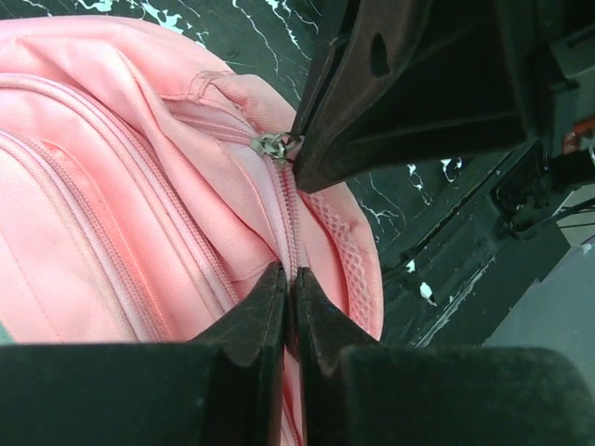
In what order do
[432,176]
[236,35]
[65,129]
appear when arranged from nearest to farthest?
[65,129], [236,35], [432,176]

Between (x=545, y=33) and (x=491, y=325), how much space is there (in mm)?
396

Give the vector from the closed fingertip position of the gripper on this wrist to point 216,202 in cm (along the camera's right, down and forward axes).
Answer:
(-2.9, -2.7, 0.5)

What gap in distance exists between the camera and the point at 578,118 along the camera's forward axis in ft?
0.305

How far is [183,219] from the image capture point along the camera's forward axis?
15.6 cm

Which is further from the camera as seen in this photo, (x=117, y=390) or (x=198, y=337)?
(x=198, y=337)

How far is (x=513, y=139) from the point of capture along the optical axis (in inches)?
4.63

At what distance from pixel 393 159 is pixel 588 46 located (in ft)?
0.225

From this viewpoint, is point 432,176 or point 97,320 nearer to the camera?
point 97,320

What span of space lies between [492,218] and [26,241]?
16.42 inches

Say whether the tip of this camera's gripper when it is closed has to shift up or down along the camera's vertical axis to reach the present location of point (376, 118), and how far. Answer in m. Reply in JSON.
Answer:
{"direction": "up", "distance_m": 0.050}

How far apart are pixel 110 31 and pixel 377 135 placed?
0.430 ft

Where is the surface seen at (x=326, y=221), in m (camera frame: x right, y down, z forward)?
(0.012, -0.001, 0.158)

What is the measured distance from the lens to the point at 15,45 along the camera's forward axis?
171 millimetres

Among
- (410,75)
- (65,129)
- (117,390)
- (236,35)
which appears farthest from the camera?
(236,35)

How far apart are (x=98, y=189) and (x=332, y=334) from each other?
0.122 meters

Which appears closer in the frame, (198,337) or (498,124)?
(198,337)

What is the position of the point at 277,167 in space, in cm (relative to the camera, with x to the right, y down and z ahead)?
(-0.7, -2.0, 14.5)

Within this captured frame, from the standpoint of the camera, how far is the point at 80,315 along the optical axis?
0.150m

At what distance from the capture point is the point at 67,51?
0.166m

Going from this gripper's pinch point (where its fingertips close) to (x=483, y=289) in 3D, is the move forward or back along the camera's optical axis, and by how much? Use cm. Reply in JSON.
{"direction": "forward", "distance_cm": 26.5}

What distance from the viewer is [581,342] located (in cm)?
45.1

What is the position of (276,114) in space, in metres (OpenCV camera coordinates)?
(-0.009, -0.044, 0.165)

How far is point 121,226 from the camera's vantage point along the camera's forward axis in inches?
6.22

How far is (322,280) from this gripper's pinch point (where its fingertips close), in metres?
0.013

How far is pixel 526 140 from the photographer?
0.114 metres

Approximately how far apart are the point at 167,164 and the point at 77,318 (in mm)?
67
